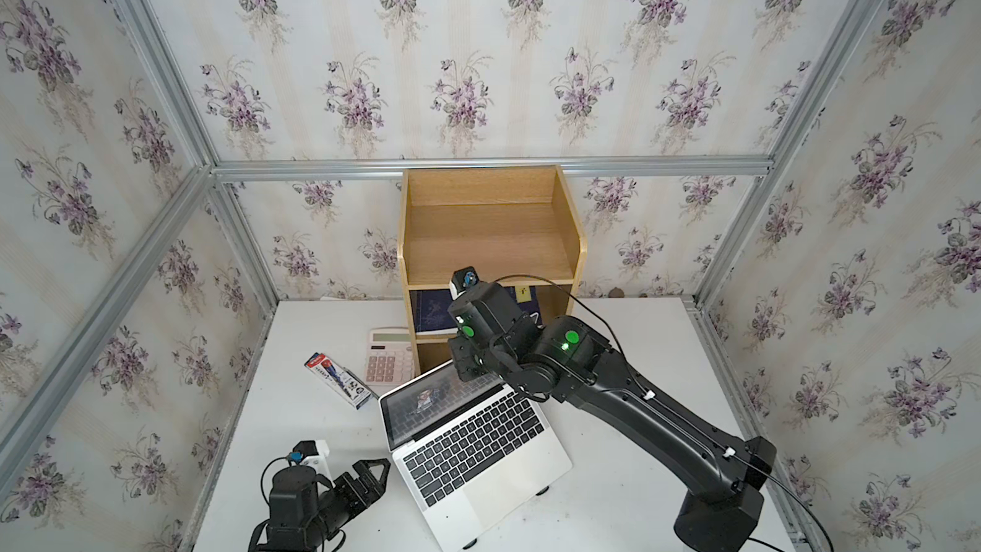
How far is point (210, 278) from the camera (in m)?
1.00
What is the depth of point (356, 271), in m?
1.19
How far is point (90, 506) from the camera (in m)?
0.69
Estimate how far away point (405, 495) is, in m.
0.81
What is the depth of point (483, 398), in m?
0.89
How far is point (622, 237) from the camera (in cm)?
114.5
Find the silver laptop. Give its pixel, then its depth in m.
(467, 455), 0.857 m
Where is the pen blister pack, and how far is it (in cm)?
(341, 380), 104.3 cm
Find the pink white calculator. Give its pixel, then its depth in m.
(389, 354), 1.075 m
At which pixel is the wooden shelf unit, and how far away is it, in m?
(520, 229), 0.918 m
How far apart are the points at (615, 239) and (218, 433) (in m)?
1.05
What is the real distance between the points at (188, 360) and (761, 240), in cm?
128.4
